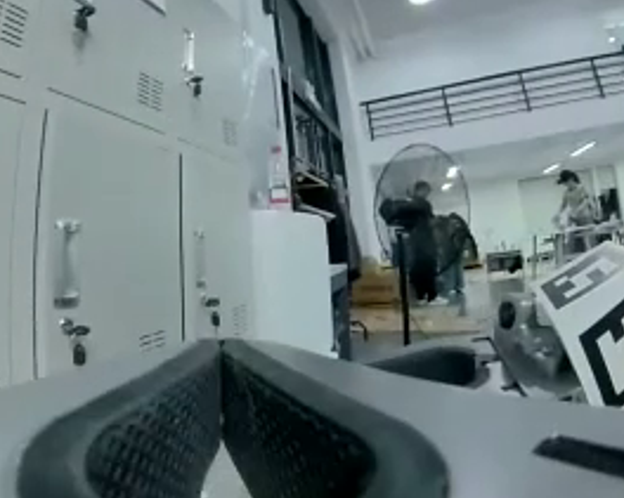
Which of these two is further from the camera: pixel 518,234, the standing fan at 419,218?
Answer:
My answer is pixel 518,234.
Pick the nearer of pixel 187,331 and pixel 83,12.
Answer:
Pixel 83,12, by the look of it.
Check whether pixel 251,208 lies at a greater depth than pixel 69,119. (Y/N)
Answer:
Y
which is nearer, pixel 256,100 or pixel 3,319
Answer:
Pixel 3,319 is closer.
Distance of the standing fan at 419,218 relative to pixel 83,12 in metres?
Answer:
It comes to 1.964m.
How far apart are pixel 256,100 and pixel 251,208 in real space, point to point in metres?
Answer:
Close to 0.471m.
